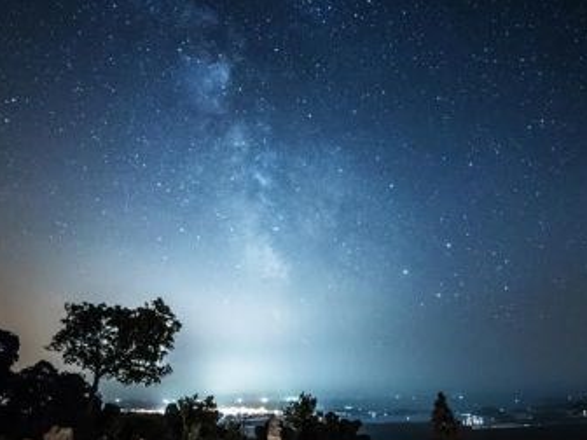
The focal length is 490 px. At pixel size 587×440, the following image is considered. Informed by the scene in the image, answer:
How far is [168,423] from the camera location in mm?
41627

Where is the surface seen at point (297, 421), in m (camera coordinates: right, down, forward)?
(0.36, 18.87, 45.14)

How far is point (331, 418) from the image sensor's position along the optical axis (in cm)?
4391

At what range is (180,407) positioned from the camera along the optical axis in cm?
3839

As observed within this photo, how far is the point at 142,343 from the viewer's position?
4797 cm

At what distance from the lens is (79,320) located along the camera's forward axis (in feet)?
155

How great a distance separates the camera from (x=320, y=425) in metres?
43.1

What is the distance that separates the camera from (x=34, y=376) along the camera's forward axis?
140 ft

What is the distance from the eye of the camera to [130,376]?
4720 cm

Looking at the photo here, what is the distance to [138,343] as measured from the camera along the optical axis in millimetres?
47900
